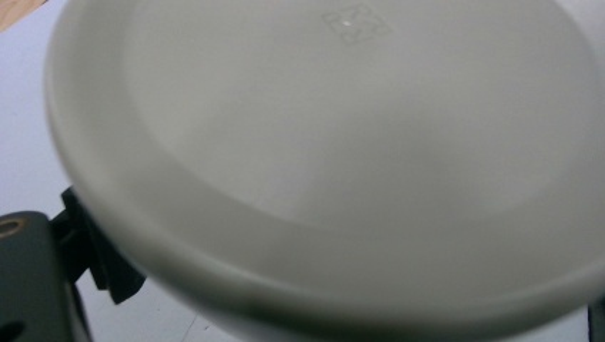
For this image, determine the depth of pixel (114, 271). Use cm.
7.5 centimetres
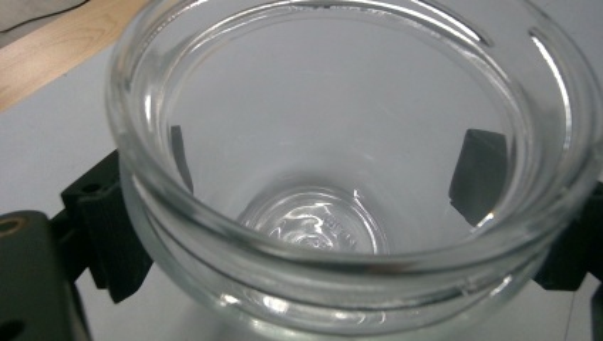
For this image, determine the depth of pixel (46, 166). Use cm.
15.9 centimetres
